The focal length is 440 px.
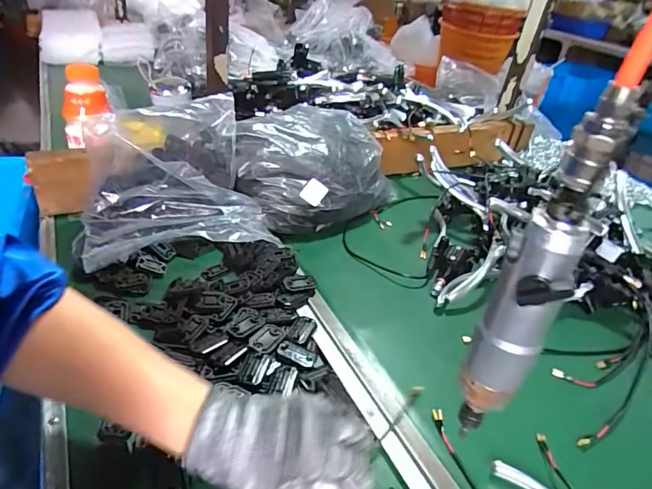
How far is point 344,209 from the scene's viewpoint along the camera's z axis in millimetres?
692

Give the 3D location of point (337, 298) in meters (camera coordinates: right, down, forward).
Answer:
(0.016, 0.079, 0.646)

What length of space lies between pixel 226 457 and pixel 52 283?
177mm

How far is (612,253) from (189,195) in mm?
594

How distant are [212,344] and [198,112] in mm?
328

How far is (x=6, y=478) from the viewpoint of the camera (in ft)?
1.71

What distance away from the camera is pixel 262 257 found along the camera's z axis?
58.2cm

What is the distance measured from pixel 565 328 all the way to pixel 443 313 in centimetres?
16.2

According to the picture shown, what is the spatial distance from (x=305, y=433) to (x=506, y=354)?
14.6 cm

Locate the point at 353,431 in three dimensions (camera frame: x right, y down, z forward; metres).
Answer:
(0.020, 0.139, 0.330)

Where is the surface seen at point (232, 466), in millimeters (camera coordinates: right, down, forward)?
(-65, 154, 307)

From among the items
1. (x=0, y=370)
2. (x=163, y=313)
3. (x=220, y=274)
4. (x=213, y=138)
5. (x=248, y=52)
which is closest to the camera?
(x=0, y=370)

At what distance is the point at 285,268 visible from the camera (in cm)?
57.2

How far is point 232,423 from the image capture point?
0.32 meters

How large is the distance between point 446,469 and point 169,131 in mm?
553

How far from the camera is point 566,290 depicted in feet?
0.78

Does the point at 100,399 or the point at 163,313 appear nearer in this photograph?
the point at 100,399

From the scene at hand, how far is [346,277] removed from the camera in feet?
2.11

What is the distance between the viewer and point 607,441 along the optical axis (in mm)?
442

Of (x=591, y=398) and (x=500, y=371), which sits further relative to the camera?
(x=591, y=398)

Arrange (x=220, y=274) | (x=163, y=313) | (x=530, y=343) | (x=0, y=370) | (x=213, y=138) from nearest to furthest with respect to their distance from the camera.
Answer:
1. (x=530, y=343)
2. (x=0, y=370)
3. (x=163, y=313)
4. (x=220, y=274)
5. (x=213, y=138)

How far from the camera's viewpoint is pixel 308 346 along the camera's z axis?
0.48 meters

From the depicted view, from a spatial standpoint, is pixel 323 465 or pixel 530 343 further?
pixel 323 465
